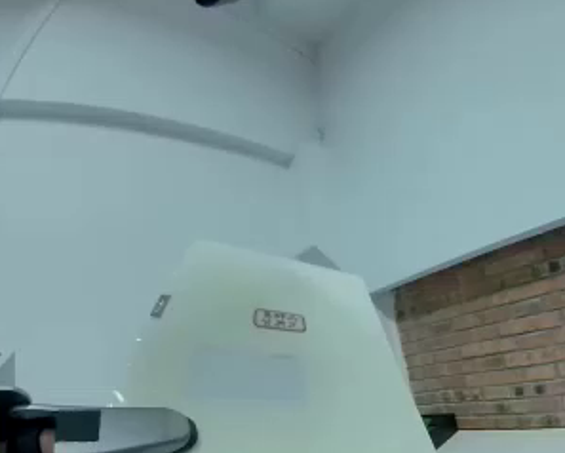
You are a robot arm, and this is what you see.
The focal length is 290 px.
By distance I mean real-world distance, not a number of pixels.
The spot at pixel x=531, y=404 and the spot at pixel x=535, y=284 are 0.47 meters apart.
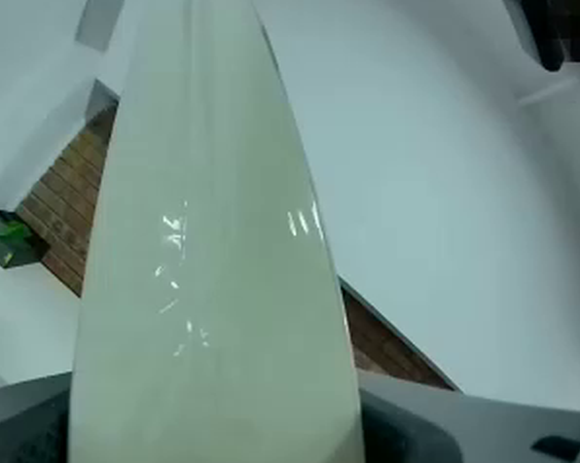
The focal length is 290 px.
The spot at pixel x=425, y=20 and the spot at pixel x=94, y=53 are 1.76 meters apart.
